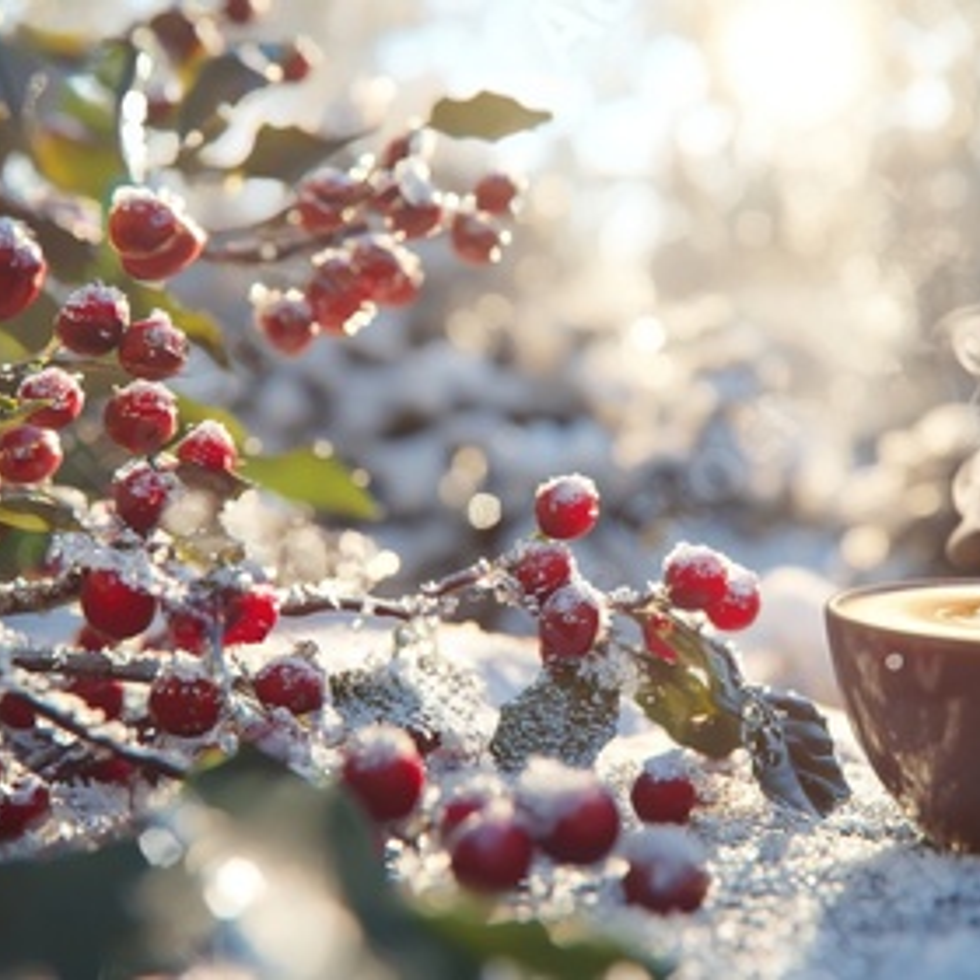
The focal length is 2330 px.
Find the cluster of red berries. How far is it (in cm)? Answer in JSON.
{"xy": [533, 820], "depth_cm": 46.3}
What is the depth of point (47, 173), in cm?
70.6
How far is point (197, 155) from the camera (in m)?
0.660
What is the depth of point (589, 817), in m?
0.461
